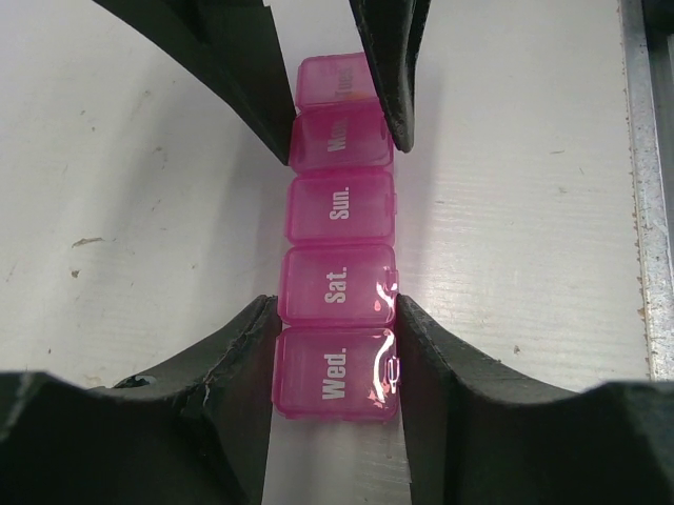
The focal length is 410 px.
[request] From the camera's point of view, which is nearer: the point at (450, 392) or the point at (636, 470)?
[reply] the point at (636, 470)
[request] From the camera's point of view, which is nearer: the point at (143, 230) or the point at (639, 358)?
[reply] the point at (639, 358)
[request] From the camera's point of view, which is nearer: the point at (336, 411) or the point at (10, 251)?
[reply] the point at (336, 411)
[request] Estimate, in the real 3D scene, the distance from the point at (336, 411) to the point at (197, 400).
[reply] 6.8 centimetres
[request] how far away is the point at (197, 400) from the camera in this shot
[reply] 6.4 centimetres
